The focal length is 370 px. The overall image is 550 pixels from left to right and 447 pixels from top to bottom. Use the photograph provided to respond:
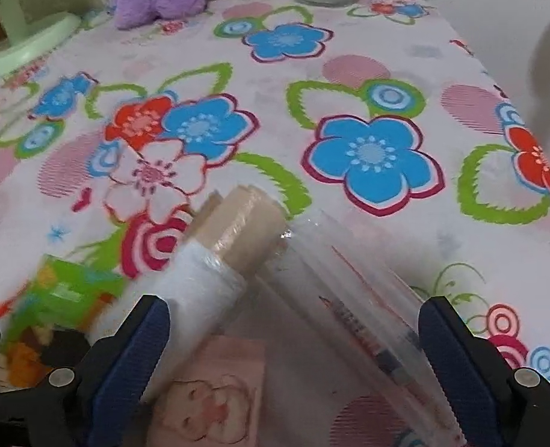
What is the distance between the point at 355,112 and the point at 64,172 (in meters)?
0.202

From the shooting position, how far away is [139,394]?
0.089 metres

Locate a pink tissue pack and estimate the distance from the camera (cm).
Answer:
[204, 439], 11.4 cm

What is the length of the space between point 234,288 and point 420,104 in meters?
0.183

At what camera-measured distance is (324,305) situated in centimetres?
15.2

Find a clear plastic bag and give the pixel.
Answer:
(355,308)

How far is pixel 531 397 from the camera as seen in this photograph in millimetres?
60

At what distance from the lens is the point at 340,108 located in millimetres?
236

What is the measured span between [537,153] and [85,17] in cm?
61.7

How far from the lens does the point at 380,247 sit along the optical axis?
0.548 ft

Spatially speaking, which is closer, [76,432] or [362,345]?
[76,432]

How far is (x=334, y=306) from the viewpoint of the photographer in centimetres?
15.1

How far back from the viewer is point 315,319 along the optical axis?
14.9 cm

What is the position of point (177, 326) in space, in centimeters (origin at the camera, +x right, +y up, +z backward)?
(-3.6, -3.8, -12.8)

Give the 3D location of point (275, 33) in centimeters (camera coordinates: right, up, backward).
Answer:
(-0.1, 18.0, -32.2)

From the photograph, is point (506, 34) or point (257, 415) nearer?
point (257, 415)

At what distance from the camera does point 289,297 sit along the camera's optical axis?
0.156 m

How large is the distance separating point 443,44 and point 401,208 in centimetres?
22.1
